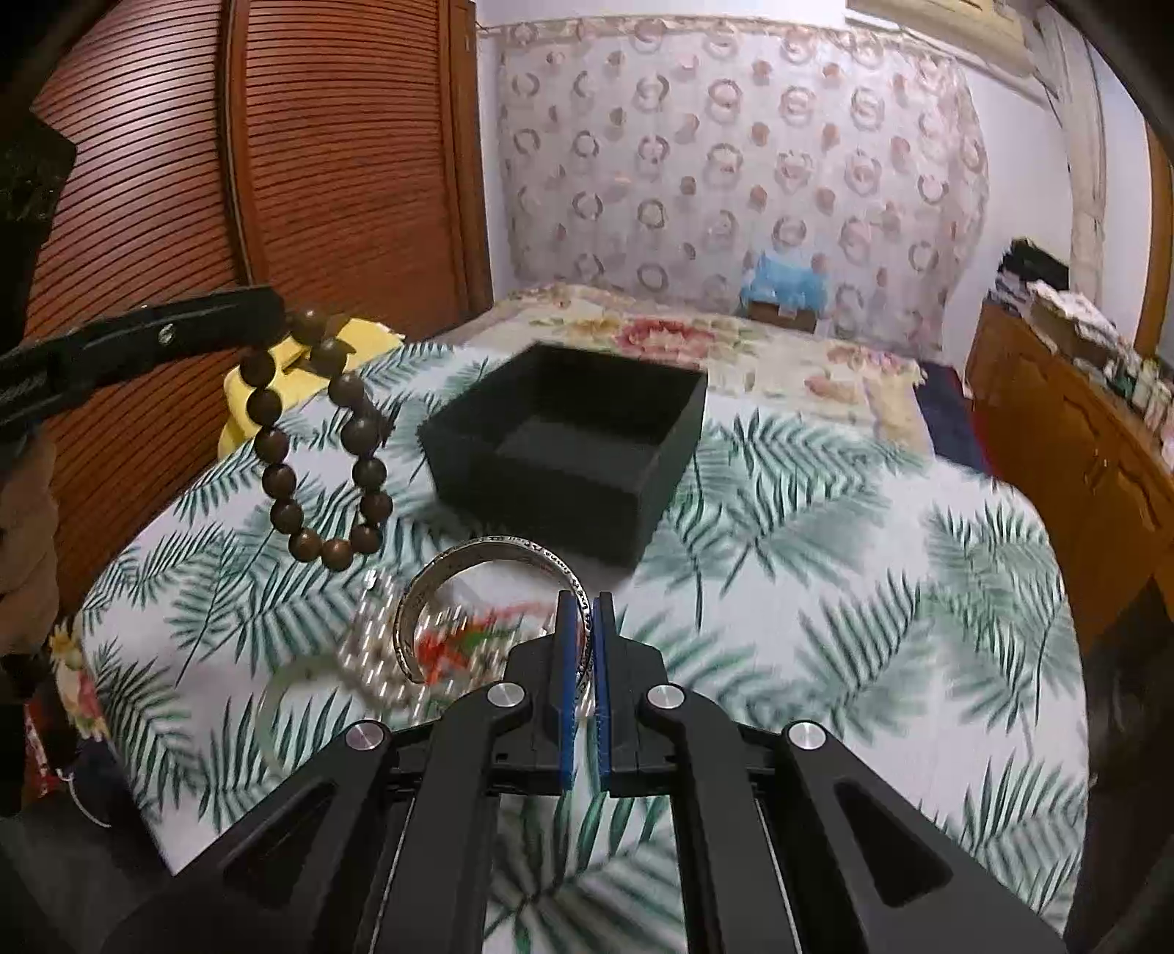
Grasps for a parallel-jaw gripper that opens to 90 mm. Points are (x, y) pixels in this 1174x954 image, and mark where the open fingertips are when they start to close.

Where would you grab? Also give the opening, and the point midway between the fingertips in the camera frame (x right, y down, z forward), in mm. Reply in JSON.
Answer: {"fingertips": [[633, 457], [714, 481]], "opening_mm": 48, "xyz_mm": [48, -14, 243]}

